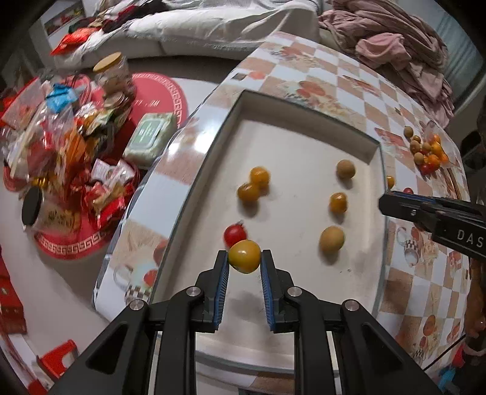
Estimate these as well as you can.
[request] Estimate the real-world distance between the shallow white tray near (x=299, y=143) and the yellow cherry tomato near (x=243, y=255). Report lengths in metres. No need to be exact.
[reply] about 0.18 metres
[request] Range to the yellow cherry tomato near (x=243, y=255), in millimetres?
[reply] about 107 millimetres
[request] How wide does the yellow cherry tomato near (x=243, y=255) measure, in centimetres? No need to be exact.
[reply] about 2 centimetres
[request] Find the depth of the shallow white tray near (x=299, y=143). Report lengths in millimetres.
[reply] about 225 millimetres
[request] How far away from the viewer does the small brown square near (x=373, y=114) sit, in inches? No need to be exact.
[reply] about 11 inches
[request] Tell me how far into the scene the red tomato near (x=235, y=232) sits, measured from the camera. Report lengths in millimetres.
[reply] about 162 millimetres
